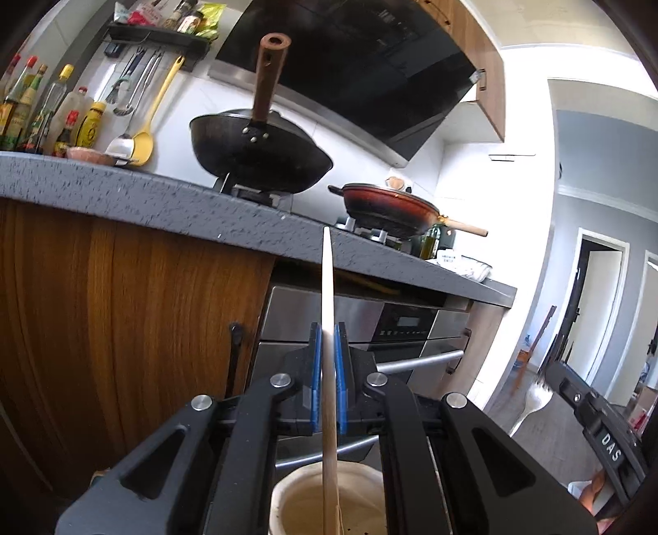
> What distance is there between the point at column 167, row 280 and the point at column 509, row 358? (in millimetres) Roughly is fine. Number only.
1190
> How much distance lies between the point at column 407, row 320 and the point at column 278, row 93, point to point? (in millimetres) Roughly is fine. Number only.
795
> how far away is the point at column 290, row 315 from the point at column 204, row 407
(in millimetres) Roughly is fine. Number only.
264
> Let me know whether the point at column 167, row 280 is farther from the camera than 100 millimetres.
yes
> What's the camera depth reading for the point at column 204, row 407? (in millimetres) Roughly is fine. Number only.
61
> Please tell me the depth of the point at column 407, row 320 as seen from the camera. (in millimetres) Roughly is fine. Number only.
471
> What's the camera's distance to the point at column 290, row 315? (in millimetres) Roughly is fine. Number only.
324
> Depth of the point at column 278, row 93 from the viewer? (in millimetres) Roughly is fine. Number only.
693
